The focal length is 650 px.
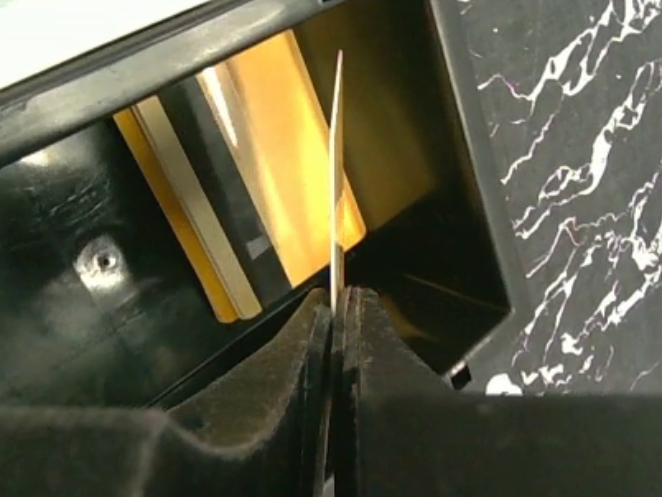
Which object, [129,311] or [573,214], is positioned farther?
[573,214]

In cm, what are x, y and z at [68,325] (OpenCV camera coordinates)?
(-7.6, 2.2, 19.4)

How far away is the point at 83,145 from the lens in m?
0.186

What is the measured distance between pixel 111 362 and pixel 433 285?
104mm

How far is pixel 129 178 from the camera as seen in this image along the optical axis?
195 mm

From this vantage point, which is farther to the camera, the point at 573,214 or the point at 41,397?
the point at 573,214

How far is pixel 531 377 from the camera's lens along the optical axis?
1.102 ft

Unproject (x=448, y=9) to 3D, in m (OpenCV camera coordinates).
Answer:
(0.028, -0.058, 0.152)

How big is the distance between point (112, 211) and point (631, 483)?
183mm

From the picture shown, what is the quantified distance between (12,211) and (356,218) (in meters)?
0.106

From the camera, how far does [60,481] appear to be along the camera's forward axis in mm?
32

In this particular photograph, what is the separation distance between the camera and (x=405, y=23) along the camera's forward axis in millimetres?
158

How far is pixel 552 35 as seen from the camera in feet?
0.961

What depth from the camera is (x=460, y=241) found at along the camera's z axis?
0.191 meters

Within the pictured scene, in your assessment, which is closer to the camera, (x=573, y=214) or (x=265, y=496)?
(x=265, y=496)

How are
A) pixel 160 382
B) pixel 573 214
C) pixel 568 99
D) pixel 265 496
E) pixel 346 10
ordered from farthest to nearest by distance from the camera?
pixel 573 214 > pixel 568 99 > pixel 160 382 > pixel 346 10 > pixel 265 496

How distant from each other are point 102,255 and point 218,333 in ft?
0.158

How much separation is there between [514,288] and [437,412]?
163 mm

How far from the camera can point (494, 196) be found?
17.8 centimetres

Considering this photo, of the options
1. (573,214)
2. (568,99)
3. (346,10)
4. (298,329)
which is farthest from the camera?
(573,214)

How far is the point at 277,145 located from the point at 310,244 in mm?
36

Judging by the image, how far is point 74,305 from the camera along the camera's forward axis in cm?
19.5

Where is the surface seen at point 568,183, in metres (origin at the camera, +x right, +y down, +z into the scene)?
(0.121, -0.033, 0.322)
